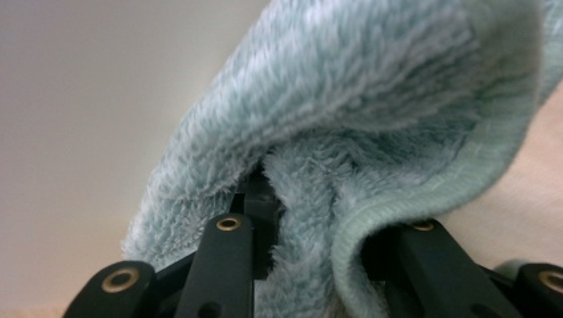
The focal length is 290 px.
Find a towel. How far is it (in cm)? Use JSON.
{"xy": [376, 96], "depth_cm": 6.3}
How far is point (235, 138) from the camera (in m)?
0.074
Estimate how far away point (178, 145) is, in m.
0.081
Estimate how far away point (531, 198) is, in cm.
12.0
